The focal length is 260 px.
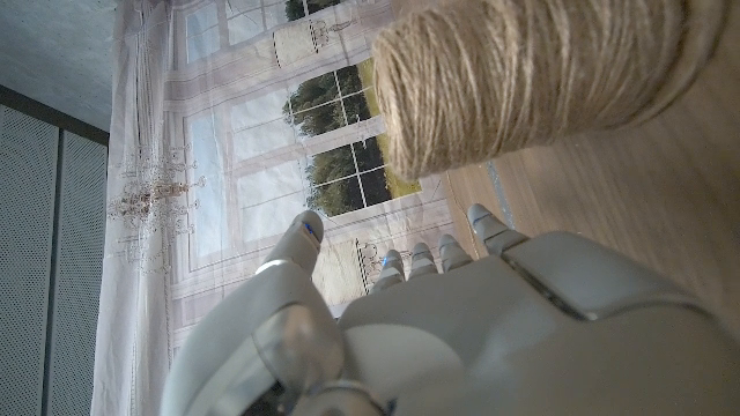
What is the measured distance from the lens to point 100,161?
1313 millimetres

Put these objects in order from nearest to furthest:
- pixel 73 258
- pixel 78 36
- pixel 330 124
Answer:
pixel 330 124 → pixel 78 36 → pixel 73 258

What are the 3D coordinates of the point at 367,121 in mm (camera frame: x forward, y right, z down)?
(604, 7, -200)

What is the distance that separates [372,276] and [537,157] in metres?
0.381

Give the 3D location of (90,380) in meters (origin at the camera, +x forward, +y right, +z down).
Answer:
(1.015, -1.078, 0.602)

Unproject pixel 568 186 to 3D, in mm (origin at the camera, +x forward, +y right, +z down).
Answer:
(167, 132, -17)

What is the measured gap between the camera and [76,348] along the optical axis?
102.6cm

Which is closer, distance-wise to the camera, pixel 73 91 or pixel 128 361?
pixel 128 361

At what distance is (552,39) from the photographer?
0.091 meters

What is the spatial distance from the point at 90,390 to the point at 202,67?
1.220 m

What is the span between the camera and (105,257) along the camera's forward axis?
62.5 centimetres

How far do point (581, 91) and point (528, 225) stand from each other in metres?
0.155

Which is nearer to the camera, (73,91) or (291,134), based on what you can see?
(291,134)

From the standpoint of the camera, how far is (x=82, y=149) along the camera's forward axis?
1263mm

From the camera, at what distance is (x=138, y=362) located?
0.555 meters

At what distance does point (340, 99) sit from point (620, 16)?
23.31 inches

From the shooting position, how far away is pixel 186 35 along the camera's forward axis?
0.771m

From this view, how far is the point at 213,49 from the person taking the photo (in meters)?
0.737

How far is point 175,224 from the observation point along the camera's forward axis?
62.5cm

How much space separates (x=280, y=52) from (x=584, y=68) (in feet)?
2.485

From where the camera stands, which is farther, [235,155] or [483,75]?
[235,155]

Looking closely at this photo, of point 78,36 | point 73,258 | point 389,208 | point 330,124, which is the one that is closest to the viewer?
point 389,208

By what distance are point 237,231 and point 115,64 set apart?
67.8cm
